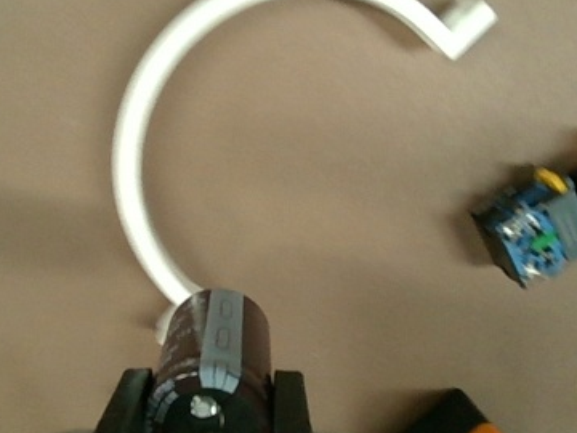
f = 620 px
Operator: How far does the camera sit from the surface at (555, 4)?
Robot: about 277 millimetres
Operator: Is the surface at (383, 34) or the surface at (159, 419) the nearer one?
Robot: the surface at (159, 419)
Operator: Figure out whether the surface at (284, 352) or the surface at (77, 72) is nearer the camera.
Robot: the surface at (77, 72)
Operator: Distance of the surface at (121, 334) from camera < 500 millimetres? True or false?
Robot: true
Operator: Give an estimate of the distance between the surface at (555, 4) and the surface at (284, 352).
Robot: about 200 millimetres
